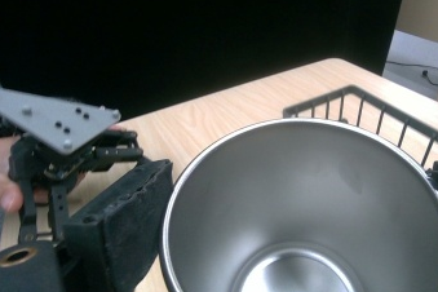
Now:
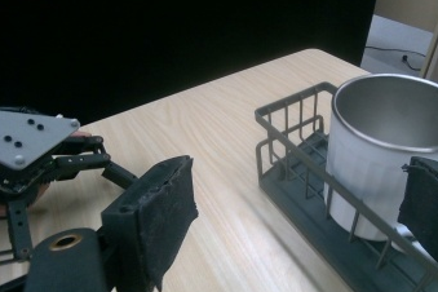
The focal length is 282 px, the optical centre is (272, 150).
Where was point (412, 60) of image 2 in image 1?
[433, 75]
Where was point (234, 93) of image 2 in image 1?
[257, 98]
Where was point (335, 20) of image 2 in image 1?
[355, 33]
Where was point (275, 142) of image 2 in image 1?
hidden
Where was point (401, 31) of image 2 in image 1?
[421, 47]
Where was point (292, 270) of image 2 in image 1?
hidden
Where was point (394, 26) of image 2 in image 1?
[414, 42]
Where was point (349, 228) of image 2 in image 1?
hidden
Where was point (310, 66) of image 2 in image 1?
[332, 75]
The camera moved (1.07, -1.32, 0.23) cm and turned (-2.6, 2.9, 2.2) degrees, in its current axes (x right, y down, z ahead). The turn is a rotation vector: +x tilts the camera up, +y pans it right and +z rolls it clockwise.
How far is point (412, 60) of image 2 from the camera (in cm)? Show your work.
Same point in image 1: (433, 75)
Lens distortion: small
Corrected for the turn = (433, 75) rotated by (2.6, -2.9, -2.2) degrees = (413, 58)
Disparity in y = 58 - 60 = -2 px, too small to triangulate
Depth ≈ 199.6 cm
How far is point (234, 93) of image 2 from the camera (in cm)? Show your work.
Same point in image 1: (257, 98)
Lens distortion: small
Corrected for the turn = (257, 98) rotated by (2.6, -2.9, -2.2) degrees = (240, 85)
Disparity in y = 85 - 93 = -8 px, too small to triangulate
Depth ≈ 48.5 cm
